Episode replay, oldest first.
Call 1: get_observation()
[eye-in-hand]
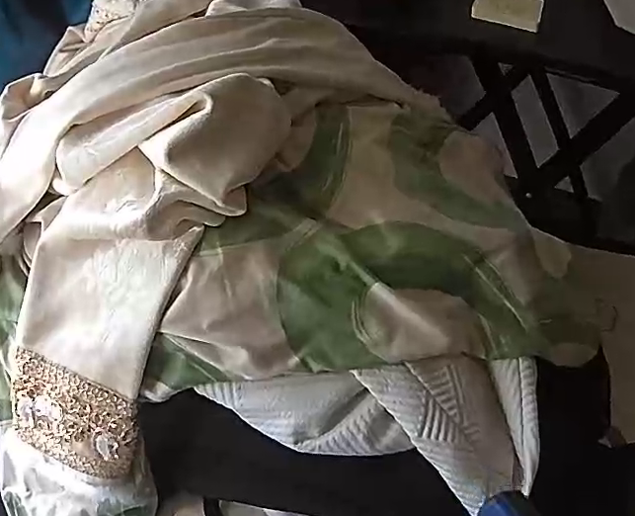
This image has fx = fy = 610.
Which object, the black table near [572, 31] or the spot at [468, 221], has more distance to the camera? In this photo, of the black table near [572, 31] and the spot at [468, 221], the more distant one is the black table near [572, 31].
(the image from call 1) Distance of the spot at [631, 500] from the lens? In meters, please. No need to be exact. From where the picture was taken, the spot at [631, 500] is about 0.45m away.
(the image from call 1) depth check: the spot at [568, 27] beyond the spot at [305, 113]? yes
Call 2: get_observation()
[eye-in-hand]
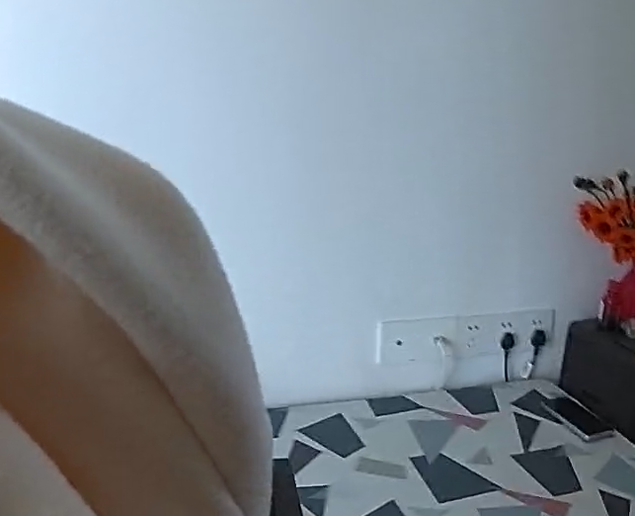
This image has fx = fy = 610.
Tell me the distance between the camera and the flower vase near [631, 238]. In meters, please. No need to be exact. The camera is separated from the flower vase near [631, 238] by 1.12m.
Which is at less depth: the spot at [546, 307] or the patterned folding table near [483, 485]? In this photo, of the spot at [546, 307] and the patterned folding table near [483, 485], the one closer to the camera is the patterned folding table near [483, 485].
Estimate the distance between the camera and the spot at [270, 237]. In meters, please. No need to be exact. The scene depth at the spot at [270, 237] is 1.07m.
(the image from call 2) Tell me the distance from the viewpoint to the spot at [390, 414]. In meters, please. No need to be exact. The camera sees the spot at [390, 414] at a depth of 1.12m.
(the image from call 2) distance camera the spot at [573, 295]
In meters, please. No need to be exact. The spot at [573, 295] has a depth from the camera of 1.26m.
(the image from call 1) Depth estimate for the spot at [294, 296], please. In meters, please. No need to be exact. The spot at [294, 296] appears at a camera distance of 0.37m.
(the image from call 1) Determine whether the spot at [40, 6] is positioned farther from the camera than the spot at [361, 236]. yes
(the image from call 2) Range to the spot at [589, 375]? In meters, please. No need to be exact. The range from the camera to the spot at [589, 375] is 1.16m.
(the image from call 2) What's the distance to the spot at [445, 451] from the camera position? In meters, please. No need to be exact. From the lens, the spot at [445, 451] is about 0.98m away.
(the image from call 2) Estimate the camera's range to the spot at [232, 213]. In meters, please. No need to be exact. The camera sees the spot at [232, 213] at a depth of 1.04m.
